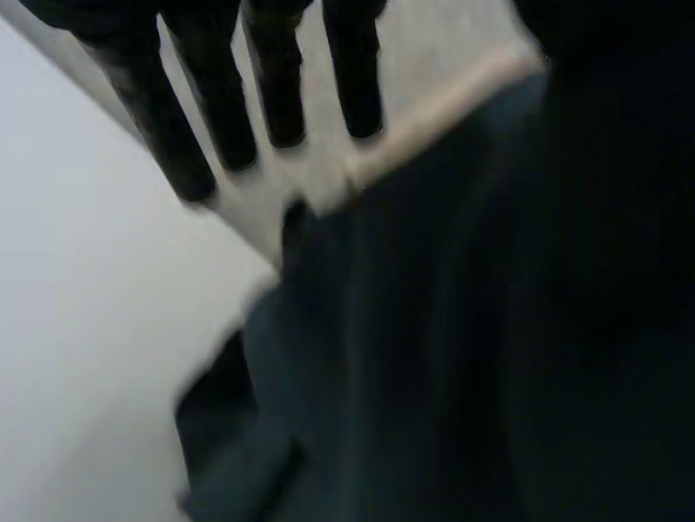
point 148,247 depth value = 45 cm.
point 401,57 depth value = 49 cm.
point 122,144 depth value = 47 cm.
point 131,135 depth value = 48 cm.
point 138,141 depth value = 48 cm.
point 46,225 depth value = 41 cm.
viewer distance to point 5,258 = 39 cm.
